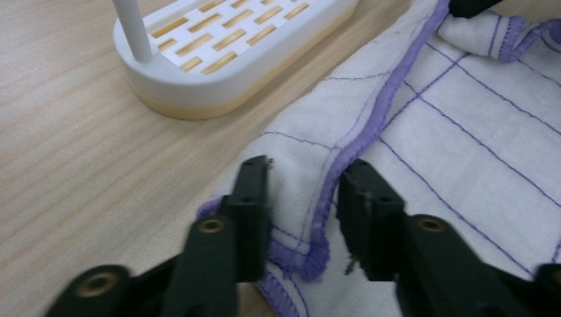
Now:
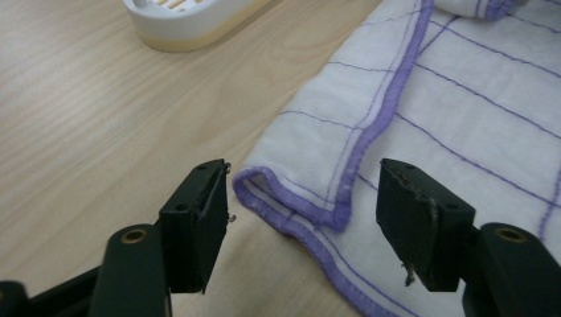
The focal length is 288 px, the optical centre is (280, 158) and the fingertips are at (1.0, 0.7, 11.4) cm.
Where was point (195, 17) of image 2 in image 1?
[217, 85]
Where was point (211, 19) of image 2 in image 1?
[236, 85]
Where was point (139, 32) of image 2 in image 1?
[136, 89]
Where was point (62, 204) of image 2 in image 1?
out of view
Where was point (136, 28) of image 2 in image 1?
[132, 83]
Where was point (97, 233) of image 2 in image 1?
out of view
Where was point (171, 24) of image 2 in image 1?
[185, 91]
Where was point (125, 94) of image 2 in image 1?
[114, 183]
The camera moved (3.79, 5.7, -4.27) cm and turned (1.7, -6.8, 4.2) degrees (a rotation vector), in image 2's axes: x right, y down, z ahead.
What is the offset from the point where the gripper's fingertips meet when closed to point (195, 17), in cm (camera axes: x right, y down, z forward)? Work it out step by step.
In image 1: (217, 85)
Lens distortion: small
Without the rotation = (217, 85) rotated by (-1.7, 6.8, -4.2) degrees = (248, 99)
Disparity in y = 99 - 17 = 82 px
Pixels from centre = 99 - 158 = -59 px
Depth = (focal length * move down - pixels from centre * move ahead) / disparity = (288 * 5.7 - (-59) * (-4.27)) / 82 = (1641.6 - 251.93) / 82 = 1389.67 / 82 = 16.9 cm
Right of the camera = (x - centre x) * depth / focal length = (195 - 280) * 16.9 / 288 = -5.0 cm
Down from the camera = (y - centre y) * depth / focal length = (17 - 158) * 16.9 / 288 = -8.3 cm
Offset = (right, down, depth) - fingertips = (-5.0, -8.3, 16.9) - (1.0, 0.7, 11.4) = (-6.0, -9.0, 5.5) cm
Between the fingers? no
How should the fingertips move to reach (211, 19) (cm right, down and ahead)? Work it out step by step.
In image 1: (236, 85)
Lens distortion: small
Without the rotation = (236, 85) rotated by (-1.7, 6.8, -4.2) degrees = (266, 97)
Disparity in y = 97 - 19 = 78 px
Pixels from centre = 97 - 158 = -61 px
Depth = (focal length * move down - pixels from centre * move ahead) / disparity = (288 * 5.7 - (-61) * (-4.27)) / 78 = (1641.6 - 260.47) / 78 = 1381.13 / 78 = 17.7 cm
Right of the camera ~ -4.3 cm
Down from the camera ~ -8.7 cm
Offset = (right, down, depth) - fingertips = (-4.3, -8.7, 17.7) - (1.0, 0.7, 11.4) = (-5.3, -9.4, 6.3) cm
Between the fingers? no
